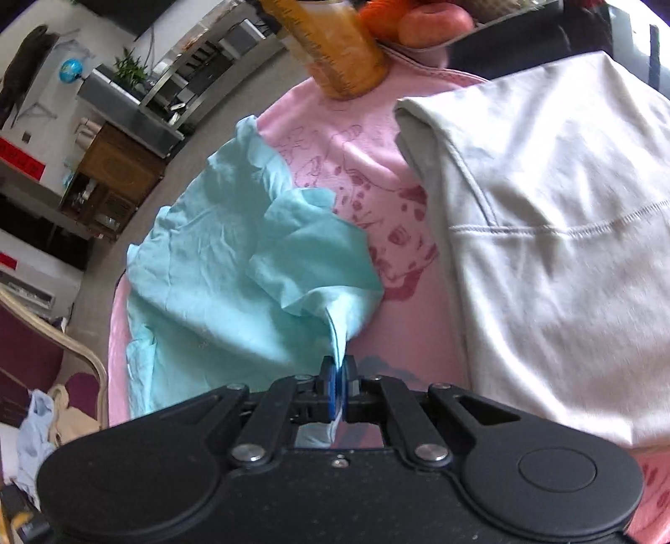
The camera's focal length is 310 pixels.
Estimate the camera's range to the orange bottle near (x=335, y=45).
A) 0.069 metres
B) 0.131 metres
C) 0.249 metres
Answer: C
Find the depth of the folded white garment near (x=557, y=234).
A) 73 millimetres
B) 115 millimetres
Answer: B
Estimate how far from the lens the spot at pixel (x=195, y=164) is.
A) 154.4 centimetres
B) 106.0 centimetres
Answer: A
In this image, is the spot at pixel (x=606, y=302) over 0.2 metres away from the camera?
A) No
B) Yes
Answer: A
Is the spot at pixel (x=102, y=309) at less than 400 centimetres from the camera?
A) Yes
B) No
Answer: A
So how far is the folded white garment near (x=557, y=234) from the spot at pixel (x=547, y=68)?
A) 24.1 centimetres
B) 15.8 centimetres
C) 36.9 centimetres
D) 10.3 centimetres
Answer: B
